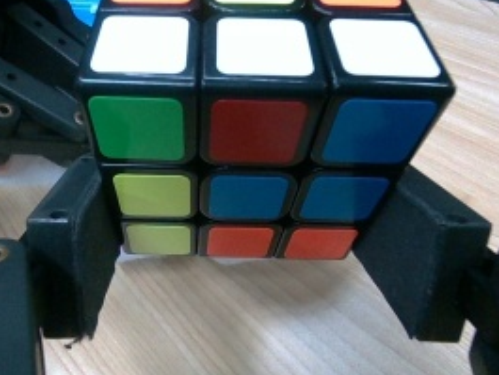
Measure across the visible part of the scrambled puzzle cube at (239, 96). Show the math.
Real size: about 5.2 cm
Endpoints: (80, 96), (450, 96)
Apparent size = 450 - 80 = 370 px
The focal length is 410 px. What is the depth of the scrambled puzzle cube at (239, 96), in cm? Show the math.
Distance = focal length * real size / apparent size = 410 * 5.2 / 370 = 5.8 cm
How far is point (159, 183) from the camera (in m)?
0.074
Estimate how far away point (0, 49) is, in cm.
14.7
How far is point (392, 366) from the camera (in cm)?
16.9
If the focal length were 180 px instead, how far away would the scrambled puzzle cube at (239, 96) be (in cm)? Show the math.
Distance = focal length * real size / apparent size = 180 * 5.2 / 370 = 2.5 cm
